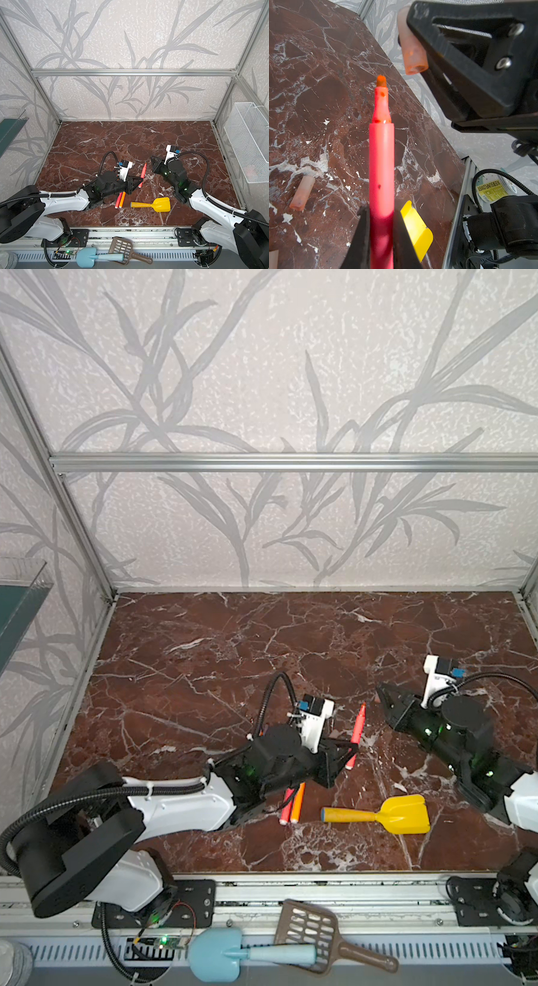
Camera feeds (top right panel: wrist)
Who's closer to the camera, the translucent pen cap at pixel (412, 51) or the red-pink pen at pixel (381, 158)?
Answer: The red-pink pen is in front.
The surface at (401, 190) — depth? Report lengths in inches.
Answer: Roughly 11.6 in.
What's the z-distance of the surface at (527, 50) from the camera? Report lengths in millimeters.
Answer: That's 95 mm.
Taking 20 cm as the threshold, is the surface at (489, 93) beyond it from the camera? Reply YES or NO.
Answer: NO
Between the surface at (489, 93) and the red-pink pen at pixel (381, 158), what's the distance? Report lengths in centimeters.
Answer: Around 6.9 cm, point to point.
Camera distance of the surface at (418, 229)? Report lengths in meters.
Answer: Roughly 0.256 m from the viewpoint.
